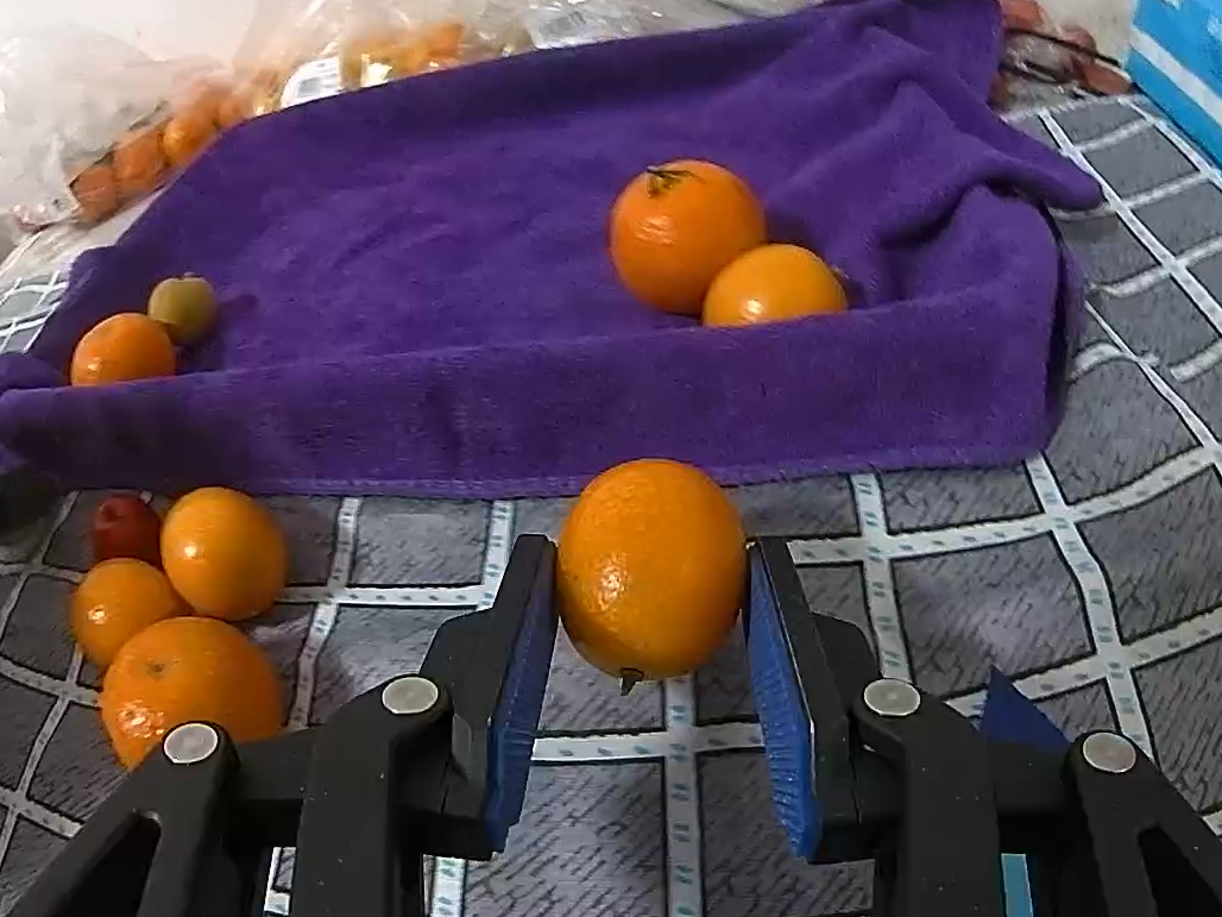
Which way would a fan aimed from the orange located at (653, 541) at the small red fruit located at (125, 526) push the air, left or right as seen by the camera? Answer: Left
With x increasing rightward, is the step dx from the image centre to the small red fruit located at (125, 526) positive? Answer: No
If the camera's near clipping plane were pushed steadily outward, which of the small red fruit located at (125, 526) or the orange located at (653, 541) would get clipped first? Answer: The orange
